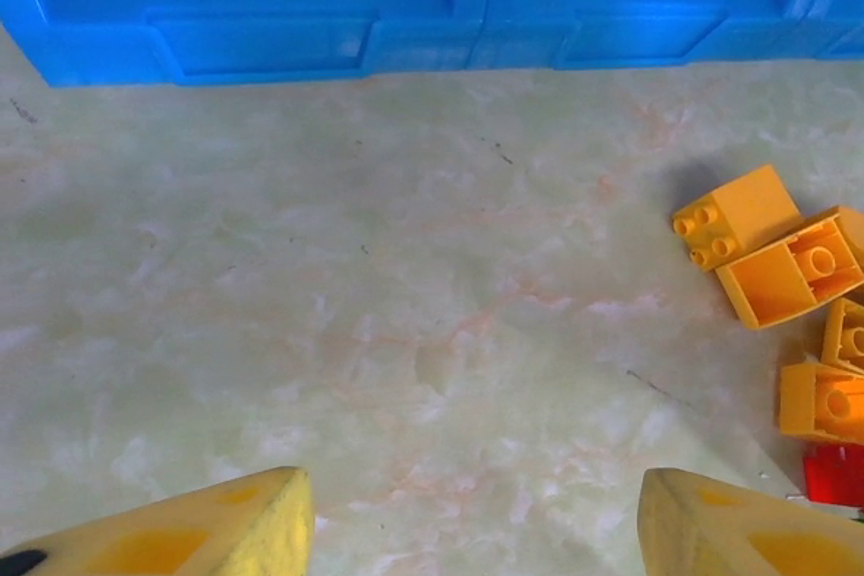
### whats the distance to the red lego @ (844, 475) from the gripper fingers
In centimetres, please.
22.5 cm

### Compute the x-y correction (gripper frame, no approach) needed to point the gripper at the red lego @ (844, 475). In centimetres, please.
15.8 cm to the right, 11.9 cm down

